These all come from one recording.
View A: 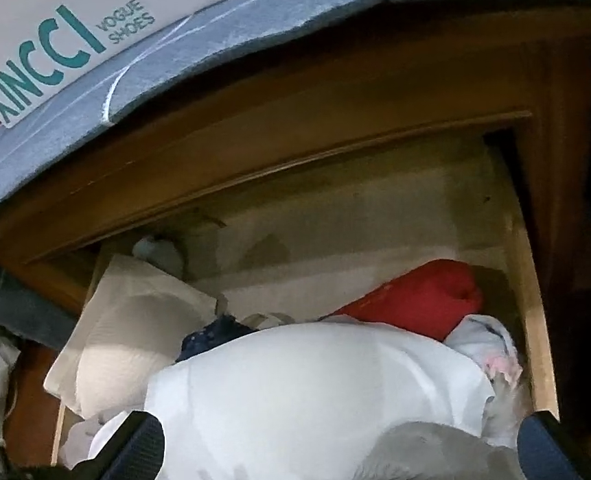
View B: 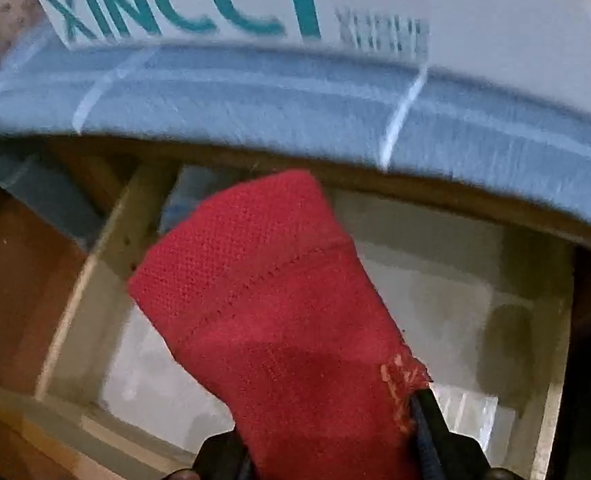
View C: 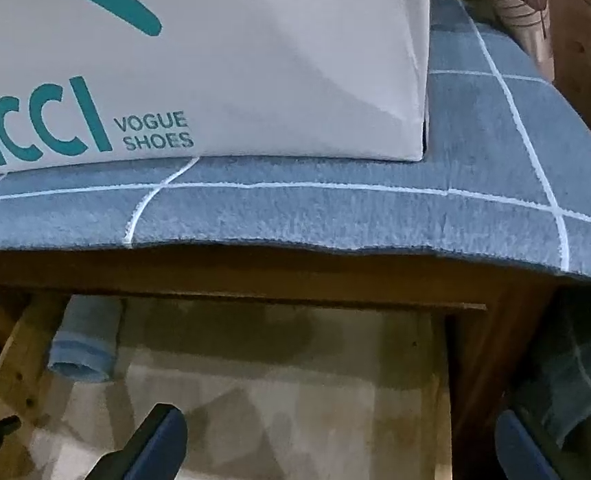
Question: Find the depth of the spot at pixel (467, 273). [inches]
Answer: Somewhere near 7.0 inches.

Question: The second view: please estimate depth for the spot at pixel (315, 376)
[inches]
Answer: It's roughly 3.7 inches from the lens.

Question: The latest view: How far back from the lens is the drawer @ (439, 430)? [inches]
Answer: About 8.8 inches from the camera.

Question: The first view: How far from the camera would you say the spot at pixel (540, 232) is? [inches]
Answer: Around 8.9 inches.

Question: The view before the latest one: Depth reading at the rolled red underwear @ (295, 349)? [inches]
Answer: Roughly 3.7 inches.

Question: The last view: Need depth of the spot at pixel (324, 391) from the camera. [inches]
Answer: I'd estimate 12.6 inches.

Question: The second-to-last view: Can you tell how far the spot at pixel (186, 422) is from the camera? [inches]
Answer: Depth: 12.4 inches.

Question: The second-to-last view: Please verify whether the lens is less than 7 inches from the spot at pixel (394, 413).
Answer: yes

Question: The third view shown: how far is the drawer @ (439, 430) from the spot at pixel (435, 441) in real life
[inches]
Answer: It's about 0.3 inches.

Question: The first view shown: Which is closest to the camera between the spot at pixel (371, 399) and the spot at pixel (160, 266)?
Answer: Pretty sure it's the spot at pixel (371, 399).

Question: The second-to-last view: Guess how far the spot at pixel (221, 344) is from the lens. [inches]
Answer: Close to 3.6 inches.

